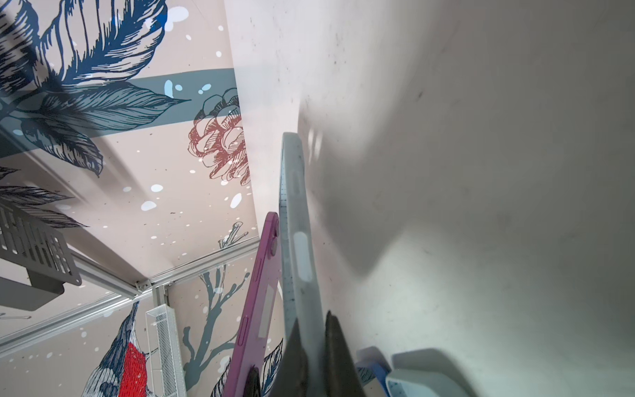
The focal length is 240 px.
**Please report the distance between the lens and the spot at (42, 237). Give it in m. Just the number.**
0.378

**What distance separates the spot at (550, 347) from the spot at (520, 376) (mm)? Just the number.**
19

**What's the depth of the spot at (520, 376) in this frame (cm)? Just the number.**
8.0

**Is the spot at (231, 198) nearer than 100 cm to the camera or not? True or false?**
True.

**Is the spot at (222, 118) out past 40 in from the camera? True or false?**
False.

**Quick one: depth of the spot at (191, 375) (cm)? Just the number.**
70.1

